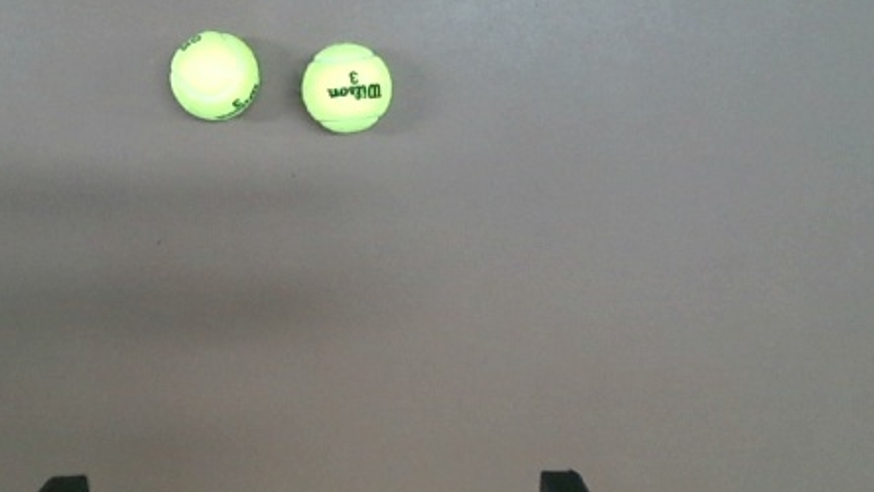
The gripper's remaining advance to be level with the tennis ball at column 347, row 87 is 41.1 centimeters.
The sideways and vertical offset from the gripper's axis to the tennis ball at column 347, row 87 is 0.1 centimeters to the right and 10.3 centimeters up.
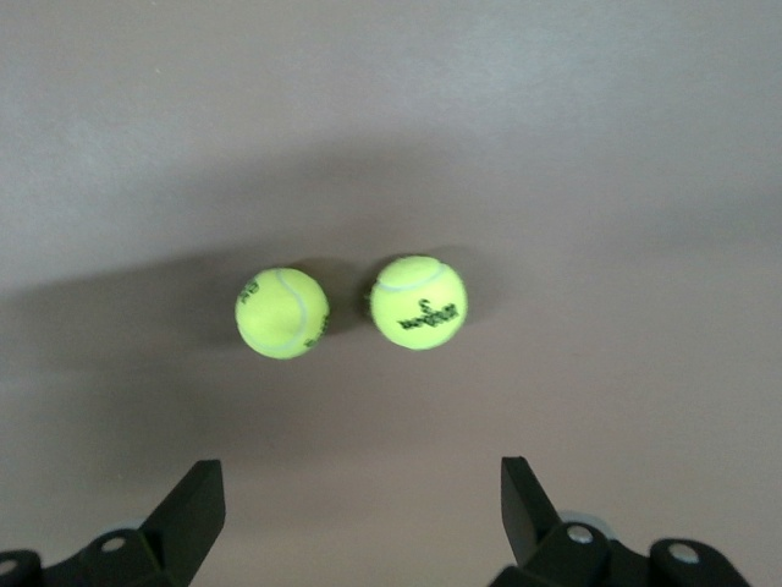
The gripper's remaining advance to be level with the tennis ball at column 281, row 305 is 16.9 centimeters.
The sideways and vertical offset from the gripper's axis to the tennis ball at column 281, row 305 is 6.5 centimeters to the left and 3.4 centimeters up.
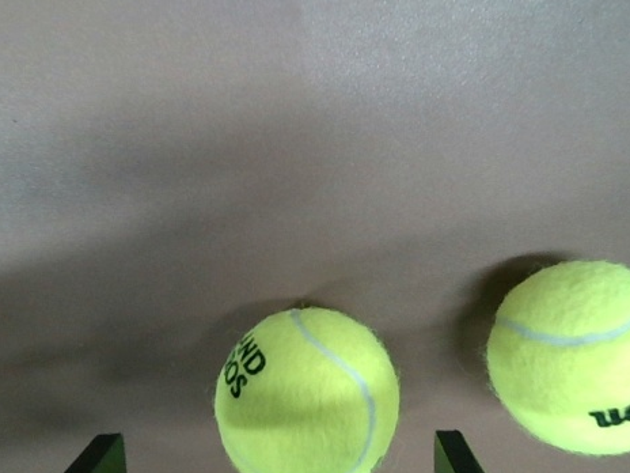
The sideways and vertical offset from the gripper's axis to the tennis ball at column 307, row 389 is 0.8 centimeters to the right and 1.7 centimeters up.
